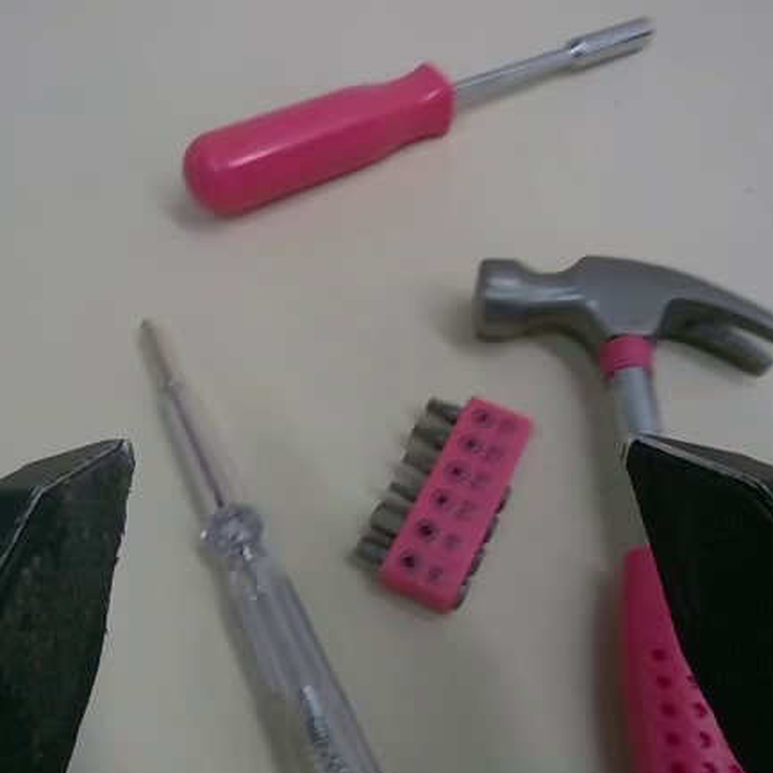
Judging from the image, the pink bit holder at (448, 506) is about 2.0 inches long.
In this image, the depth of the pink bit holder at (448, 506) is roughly 6.1 inches.
